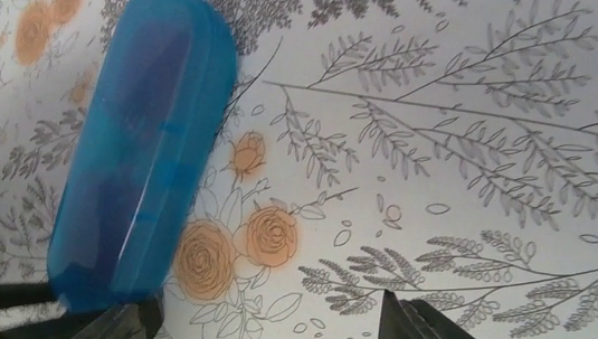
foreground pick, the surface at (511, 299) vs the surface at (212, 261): The surface at (511, 299)
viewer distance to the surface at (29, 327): 0.172 meters
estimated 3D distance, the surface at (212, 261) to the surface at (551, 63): 0.160 meters
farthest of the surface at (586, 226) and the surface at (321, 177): The surface at (321, 177)
